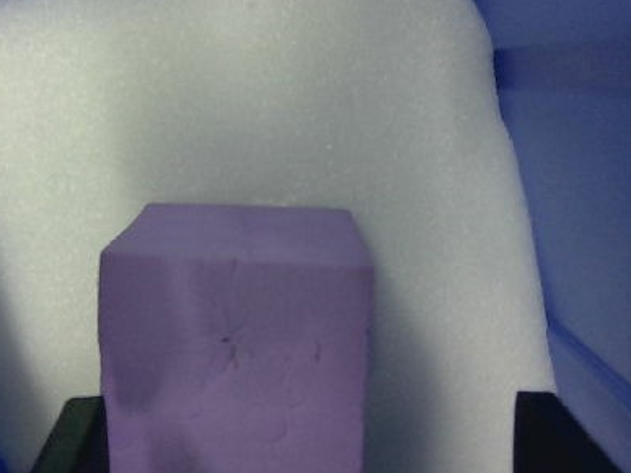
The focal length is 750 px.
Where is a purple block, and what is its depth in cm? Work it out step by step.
Pixel: (233, 307)
Endpoints: (101, 358), (365, 371)
Apparent size = √((365 − 101)² + (371 − 358)²) = 264 px
True size ≈ 5.7 cm
Distance from the camera = focal length × true size ÷ apparent size = 750 × 5.7 ÷ 264 = 16.2 cm
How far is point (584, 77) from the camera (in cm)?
15.9
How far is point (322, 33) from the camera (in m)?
0.214
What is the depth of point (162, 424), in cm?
16.5
